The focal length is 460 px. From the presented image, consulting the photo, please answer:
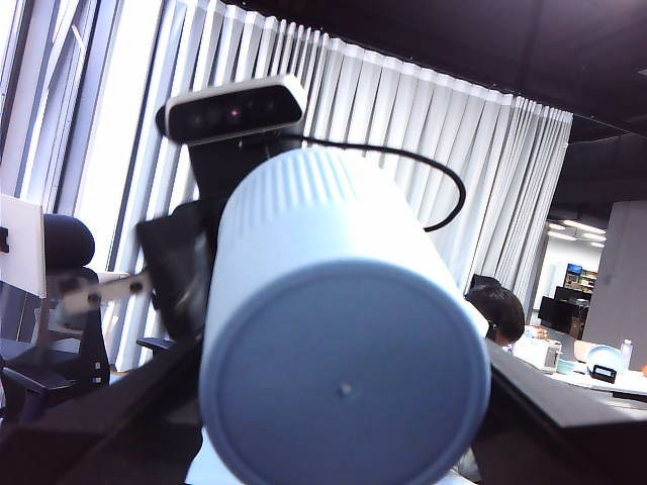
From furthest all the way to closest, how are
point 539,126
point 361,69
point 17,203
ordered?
point 539,126 → point 361,69 → point 17,203

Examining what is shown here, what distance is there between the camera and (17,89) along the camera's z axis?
2.106 meters

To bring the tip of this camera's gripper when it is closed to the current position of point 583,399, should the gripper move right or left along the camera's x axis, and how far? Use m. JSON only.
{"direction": "right", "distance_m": 0.047}

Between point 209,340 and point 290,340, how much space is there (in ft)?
0.050

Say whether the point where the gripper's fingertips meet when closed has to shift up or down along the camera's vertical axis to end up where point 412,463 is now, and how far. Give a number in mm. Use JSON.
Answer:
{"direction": "down", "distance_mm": 18}

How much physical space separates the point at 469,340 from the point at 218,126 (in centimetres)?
17.7

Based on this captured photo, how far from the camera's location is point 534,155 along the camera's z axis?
3501 millimetres

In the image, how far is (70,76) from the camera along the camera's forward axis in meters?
2.697

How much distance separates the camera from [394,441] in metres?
0.092

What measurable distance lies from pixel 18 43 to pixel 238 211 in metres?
2.629

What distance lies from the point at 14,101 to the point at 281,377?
8.394 feet

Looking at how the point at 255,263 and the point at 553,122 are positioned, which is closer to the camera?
the point at 255,263

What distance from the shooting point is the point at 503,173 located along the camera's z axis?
11.406 feet

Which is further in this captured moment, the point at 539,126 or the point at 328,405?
the point at 539,126

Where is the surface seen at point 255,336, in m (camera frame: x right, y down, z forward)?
(-0.014, 0.017, 0.084)

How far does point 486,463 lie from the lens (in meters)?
0.105

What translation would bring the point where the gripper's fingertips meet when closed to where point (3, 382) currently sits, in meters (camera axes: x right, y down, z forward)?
(-0.975, 0.389, 1.234)

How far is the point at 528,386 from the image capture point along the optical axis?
91 millimetres

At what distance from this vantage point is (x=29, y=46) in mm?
2115

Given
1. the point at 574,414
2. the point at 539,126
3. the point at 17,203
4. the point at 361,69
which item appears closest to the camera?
the point at 574,414

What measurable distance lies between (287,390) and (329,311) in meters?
0.018

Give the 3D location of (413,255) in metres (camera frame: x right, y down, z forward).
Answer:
(0.016, 0.002, 0.088)

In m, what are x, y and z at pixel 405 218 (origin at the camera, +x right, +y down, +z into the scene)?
(0.017, -0.006, 0.106)

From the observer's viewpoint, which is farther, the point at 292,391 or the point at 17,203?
the point at 17,203

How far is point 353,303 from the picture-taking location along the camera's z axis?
84 millimetres

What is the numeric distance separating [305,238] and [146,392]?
0.044 m

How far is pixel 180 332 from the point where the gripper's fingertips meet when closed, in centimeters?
10.5
